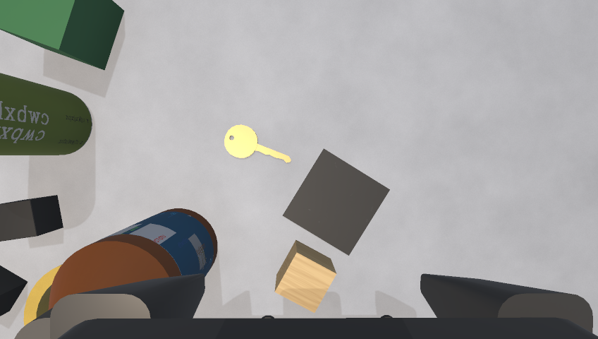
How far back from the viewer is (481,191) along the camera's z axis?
10.85 inches

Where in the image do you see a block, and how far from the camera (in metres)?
[304, 276], 0.239 metres

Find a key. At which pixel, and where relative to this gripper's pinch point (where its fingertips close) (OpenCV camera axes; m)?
(247,143), offset (-0.050, -0.077, 0.112)

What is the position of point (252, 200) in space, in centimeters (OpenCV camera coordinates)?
(-4.0, 2.6, 27.0)

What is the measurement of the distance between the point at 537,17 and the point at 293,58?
8.40 inches

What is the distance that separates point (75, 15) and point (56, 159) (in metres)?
0.12

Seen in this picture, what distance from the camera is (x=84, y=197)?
0.27m

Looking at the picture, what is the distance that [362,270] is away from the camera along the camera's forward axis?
0.906 ft

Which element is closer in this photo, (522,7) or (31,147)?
(31,147)

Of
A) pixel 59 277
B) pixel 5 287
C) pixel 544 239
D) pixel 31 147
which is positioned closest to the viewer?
pixel 59 277

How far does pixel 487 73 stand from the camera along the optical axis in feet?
0.89

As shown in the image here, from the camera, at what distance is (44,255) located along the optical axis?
0.878 feet

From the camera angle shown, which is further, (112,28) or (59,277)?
(112,28)

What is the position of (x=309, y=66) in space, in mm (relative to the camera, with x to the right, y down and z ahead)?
(9, -87, 266)

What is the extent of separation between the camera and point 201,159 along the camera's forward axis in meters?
0.27

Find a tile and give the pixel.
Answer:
(336, 202)

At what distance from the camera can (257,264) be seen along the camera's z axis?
273 millimetres

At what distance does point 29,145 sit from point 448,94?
319 millimetres

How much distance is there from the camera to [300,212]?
0.885ft

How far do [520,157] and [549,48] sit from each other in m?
0.10

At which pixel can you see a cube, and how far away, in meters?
(65,26), 0.209 meters

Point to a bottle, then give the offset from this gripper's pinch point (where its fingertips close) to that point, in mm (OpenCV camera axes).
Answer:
(133, 259), offset (-93, -8, 10)
